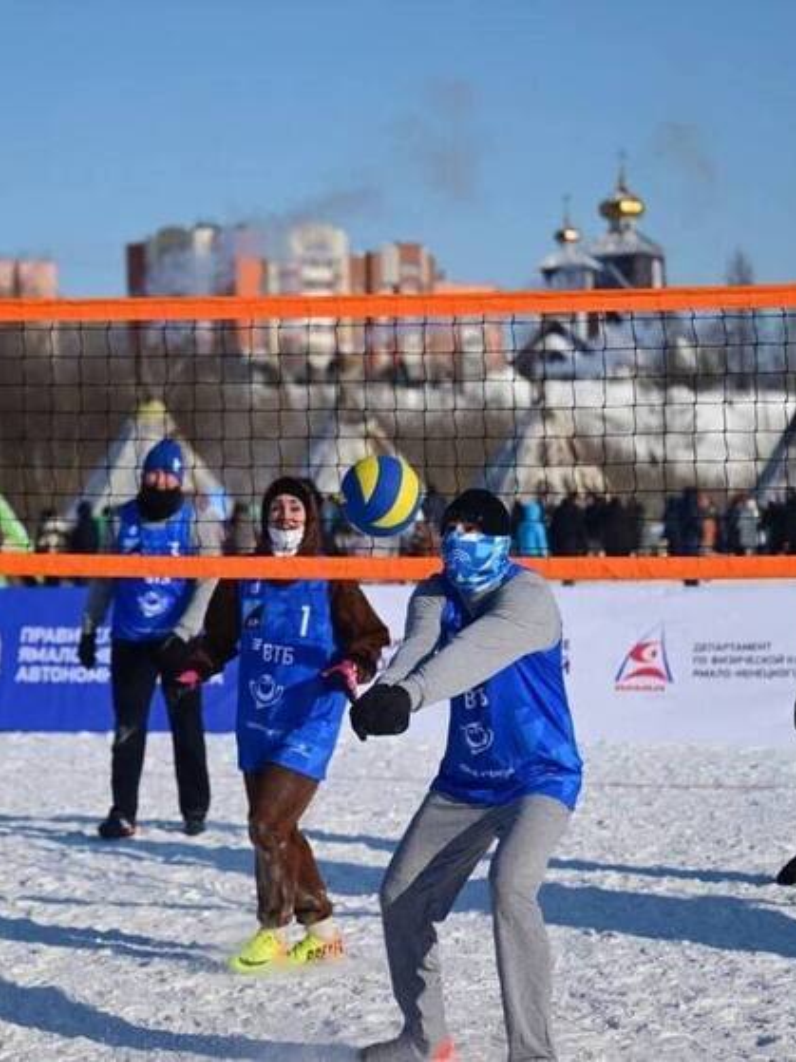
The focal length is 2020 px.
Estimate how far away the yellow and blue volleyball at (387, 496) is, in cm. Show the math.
Endpoints: (339, 493), (425, 493)
Actual size ≈ 30.8 cm
Apparent size = 425 − 339 = 86 px
Distance = focal length × actual size / apparent size = 2020 × 30.8 / 86 = 723.4 cm
